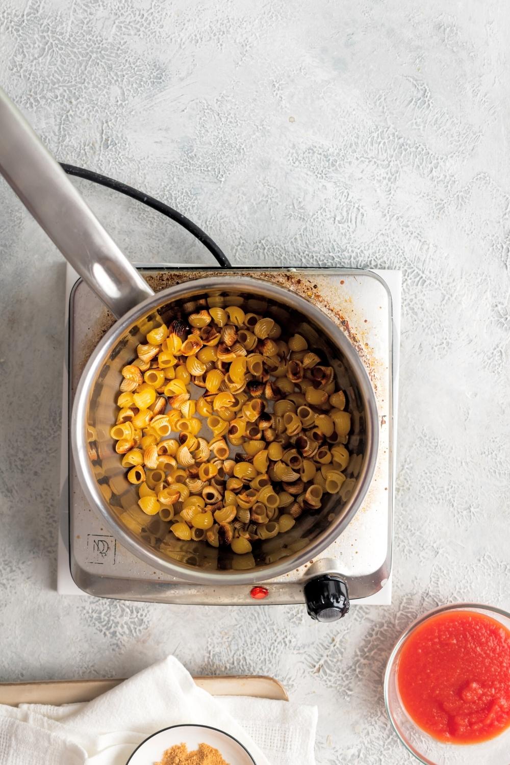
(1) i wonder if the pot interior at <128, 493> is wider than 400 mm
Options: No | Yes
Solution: No
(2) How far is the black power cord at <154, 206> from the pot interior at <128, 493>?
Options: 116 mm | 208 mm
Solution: 208 mm
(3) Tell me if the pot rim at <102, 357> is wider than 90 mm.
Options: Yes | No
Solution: Yes
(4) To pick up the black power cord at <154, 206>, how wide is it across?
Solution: 7 mm.
